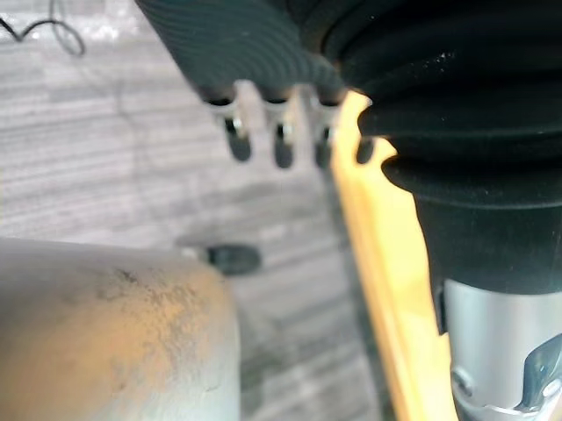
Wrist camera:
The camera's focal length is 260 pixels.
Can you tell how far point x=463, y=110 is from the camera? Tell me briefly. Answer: The distance from the camera to point x=463, y=110 is 4.9 cm.
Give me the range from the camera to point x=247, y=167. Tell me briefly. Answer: Seen from the camera, point x=247, y=167 lies at a depth of 58.6 cm.
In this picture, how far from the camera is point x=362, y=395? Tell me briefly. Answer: Along the camera's viewing axis, point x=362, y=395 is 58.9 cm out.
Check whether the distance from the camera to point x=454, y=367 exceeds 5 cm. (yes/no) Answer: Yes
